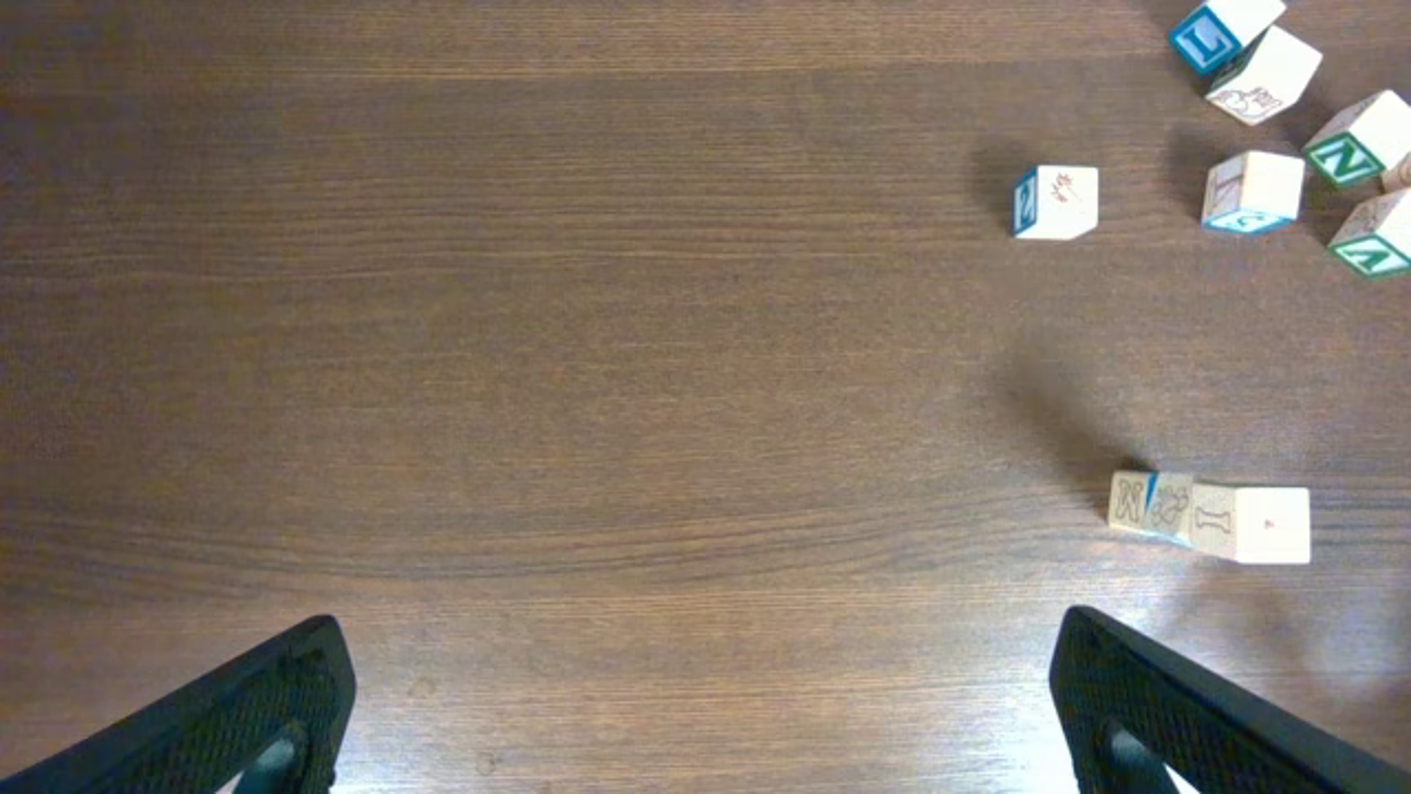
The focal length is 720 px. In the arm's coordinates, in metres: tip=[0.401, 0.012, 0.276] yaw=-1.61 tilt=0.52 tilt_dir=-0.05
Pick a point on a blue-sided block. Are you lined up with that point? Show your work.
Blue-sided block: at (1207, 45)
Going straight down, the gripper lands at: (702, 500)
Gap right in the image ≈ 0.268 m
Gap up in the image ≈ 0.243 m
Image right, in the arm's axes = (cos(yaw), sin(yaw)) = (cos(-1.61), sin(-1.61)) = (-0.039, -0.999)
Image up, in the arm's axes = (-sin(yaw), cos(yaw)) = (0.999, -0.039)
Move = gap right · image right + gap up · image up = 0.268 · (-0.039, -0.999) + 0.243 · (0.999, -0.039) = (0.232, -0.277) m
Goal = tip + move = (0.401, 0.012) + (0.232, -0.277) = (0.633, -0.265) m
Distance to move = √(0.232² + (-0.277)²) = 0.361 m
Lined up (within 0.02 m)? 0.361 ≥ 0.02, so no
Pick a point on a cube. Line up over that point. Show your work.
Cube: at (1054, 190)
Going straight down, the gripper lands at: (702, 500)
Gap right in the image ≈ 0.176 m
Gap up in the image ≈ 0.157 m
Image right, in the arm's axes = (cos(yaw), sin(yaw)) = (cos(-1.61), sin(-1.61)) = (-0.039, -0.999)
Image up, in the arm's axes = (-sin(yaw), cos(yaw)) = (0.999, -0.039)
Move = gap right · image right + gap up · image up = 0.176 · (-0.039, -0.999) + 0.157 · (0.999, -0.039) = (0.150, -0.182) m
Goal = tip + move = (0.401, 0.012) + (0.150, -0.182) = (0.551, -0.170) m
Distance to move = √(0.150² + (-0.182)²) = 0.236 m
Already lined up (within 0.02 m)? 0.236 ≥ 0.02, so no
